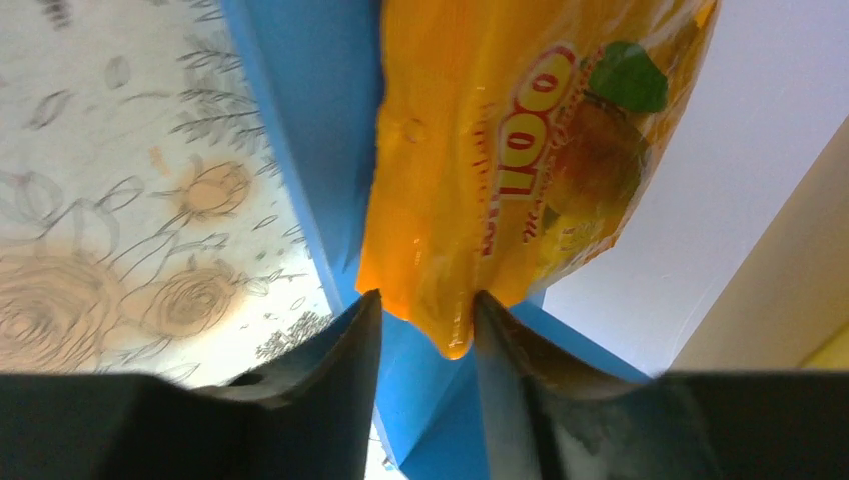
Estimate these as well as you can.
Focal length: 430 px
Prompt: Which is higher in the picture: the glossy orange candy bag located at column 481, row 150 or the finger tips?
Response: The glossy orange candy bag located at column 481, row 150

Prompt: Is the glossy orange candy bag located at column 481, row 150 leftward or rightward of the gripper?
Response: Right

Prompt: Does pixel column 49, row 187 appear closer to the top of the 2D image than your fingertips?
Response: Yes

